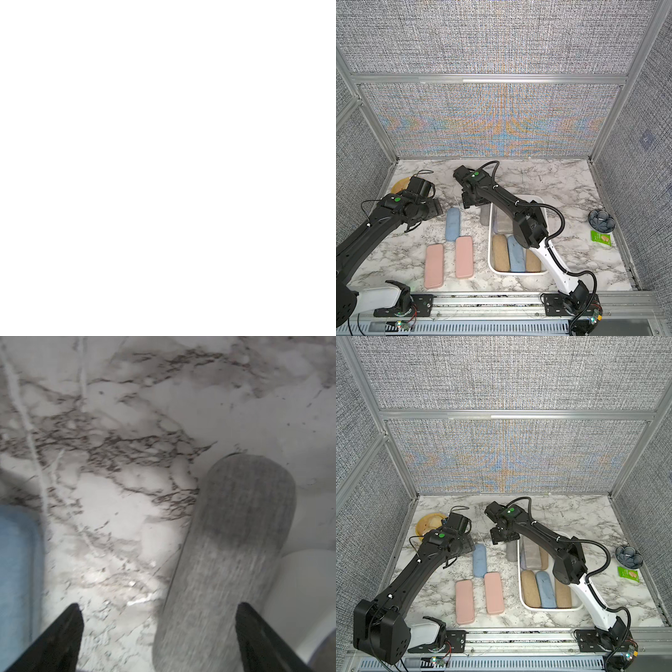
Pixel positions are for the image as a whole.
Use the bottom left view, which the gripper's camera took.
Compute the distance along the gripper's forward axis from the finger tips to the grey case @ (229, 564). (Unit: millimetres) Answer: The grey case @ (229, 564): 36 millimetres.
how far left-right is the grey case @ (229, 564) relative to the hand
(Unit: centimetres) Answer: For the grey case @ (229, 564): 4.1 centimetres to the right.
